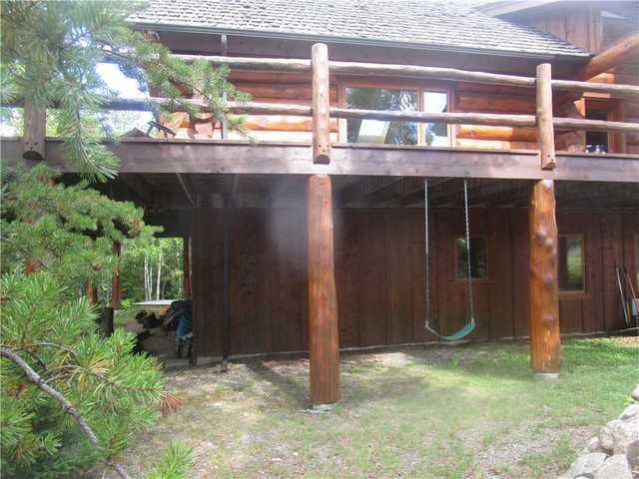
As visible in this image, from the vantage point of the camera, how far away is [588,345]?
7.82 meters

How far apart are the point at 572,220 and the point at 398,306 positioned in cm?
426

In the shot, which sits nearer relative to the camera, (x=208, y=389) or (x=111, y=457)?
(x=111, y=457)

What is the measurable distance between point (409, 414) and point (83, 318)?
11.9 feet

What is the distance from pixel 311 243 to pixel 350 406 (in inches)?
71.3

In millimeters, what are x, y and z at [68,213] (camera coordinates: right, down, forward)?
(-1610, -170, 2805)

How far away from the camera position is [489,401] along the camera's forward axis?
4.71m

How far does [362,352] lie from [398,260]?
183 centimetres

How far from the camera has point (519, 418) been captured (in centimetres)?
417

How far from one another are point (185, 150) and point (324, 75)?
5.34 feet

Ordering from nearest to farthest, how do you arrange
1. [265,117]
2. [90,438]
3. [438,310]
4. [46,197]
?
[90,438] → [46,197] → [265,117] → [438,310]

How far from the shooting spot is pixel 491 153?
5160 millimetres

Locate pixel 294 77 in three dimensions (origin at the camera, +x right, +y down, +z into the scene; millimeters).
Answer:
(-410, -2614, 7047)

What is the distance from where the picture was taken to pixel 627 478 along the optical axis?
2.72 metres

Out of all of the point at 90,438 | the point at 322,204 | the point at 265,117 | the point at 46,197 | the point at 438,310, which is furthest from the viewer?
the point at 438,310

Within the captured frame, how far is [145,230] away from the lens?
3098 mm

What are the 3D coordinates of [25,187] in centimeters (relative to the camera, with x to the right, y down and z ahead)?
(-182, -32, 271)

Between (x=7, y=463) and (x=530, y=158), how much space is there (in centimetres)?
551

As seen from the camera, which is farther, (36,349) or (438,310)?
(438,310)

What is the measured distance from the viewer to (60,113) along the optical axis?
6.79 ft

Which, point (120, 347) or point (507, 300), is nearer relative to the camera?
point (120, 347)

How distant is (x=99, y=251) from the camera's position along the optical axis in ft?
8.55

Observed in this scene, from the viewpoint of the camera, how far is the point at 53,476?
8.59 ft
